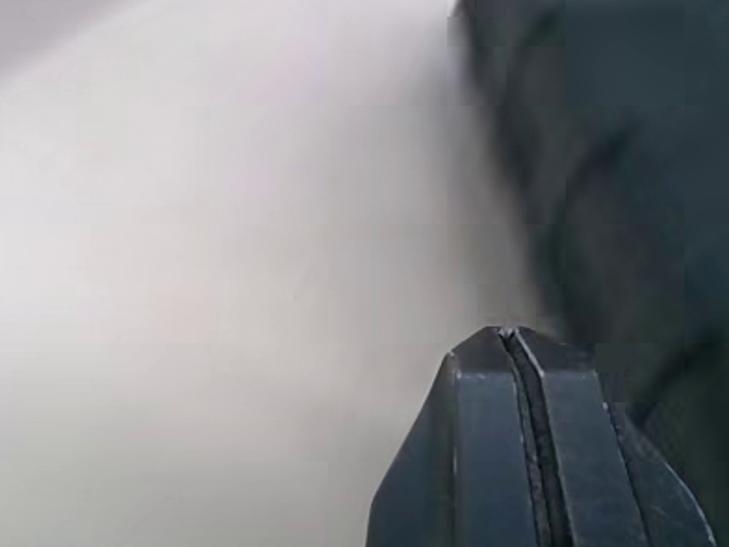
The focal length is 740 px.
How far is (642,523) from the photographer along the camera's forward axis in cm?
5.8

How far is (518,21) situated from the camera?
6.55 inches

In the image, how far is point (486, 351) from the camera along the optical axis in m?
0.076

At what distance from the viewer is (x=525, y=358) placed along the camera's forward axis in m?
0.075

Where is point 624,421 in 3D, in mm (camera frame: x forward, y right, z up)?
(67, 25, -14)

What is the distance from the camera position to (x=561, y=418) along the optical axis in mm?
66

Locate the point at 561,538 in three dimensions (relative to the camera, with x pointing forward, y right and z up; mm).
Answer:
(56, 16, -21)

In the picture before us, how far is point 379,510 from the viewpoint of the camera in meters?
0.063

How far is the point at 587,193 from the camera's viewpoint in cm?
13.5

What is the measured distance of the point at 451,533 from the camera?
0.059m

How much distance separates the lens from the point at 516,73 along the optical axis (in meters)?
0.163
